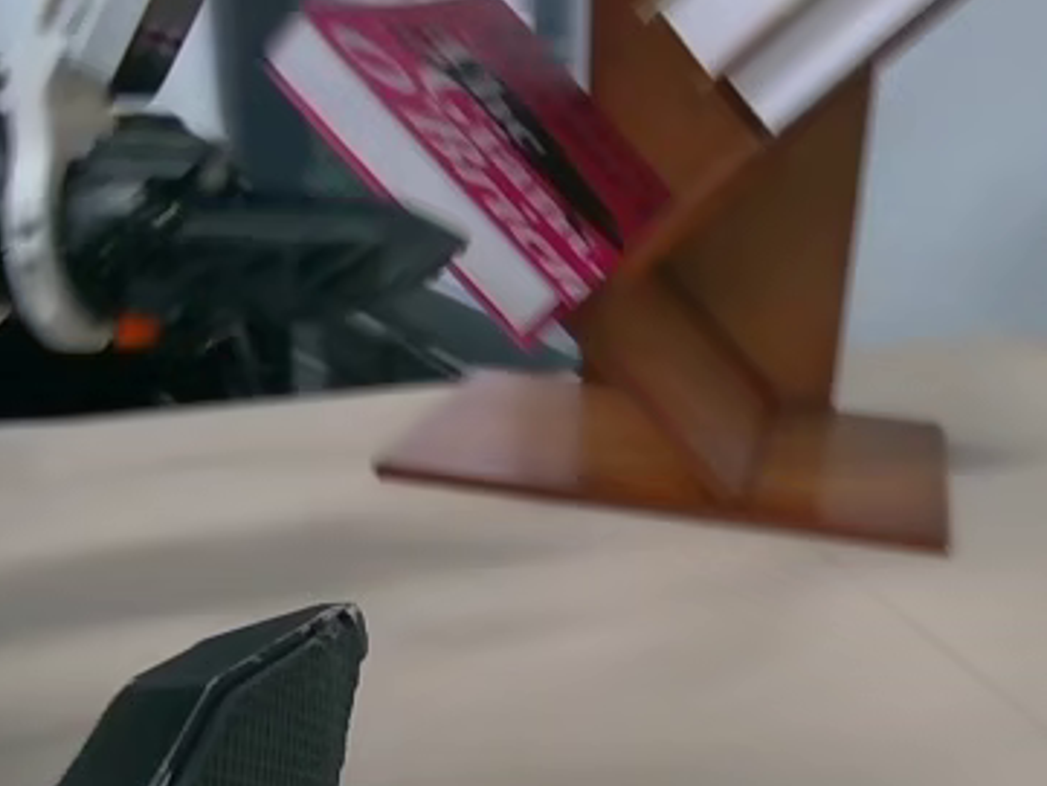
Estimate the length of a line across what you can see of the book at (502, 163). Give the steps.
Actual span ≈ 16.0 cm
Edges: (351, 3), (608, 275)
Span in pixels = √((608 - 351)² + (275 - 3)²) = 374 px
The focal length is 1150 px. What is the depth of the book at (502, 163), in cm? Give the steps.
Distance from the camera = focal length · actual span / span in pixels = 1150 · 16.0 / 374 = 49.2 cm
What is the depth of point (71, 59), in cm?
33.6
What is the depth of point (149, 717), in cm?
7.5
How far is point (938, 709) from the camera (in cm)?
43.9
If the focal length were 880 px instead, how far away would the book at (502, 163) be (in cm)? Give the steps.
Distance from the camera = focal length · actual span / span in pixels = 880 · 16.0 / 374 = 37.6 cm
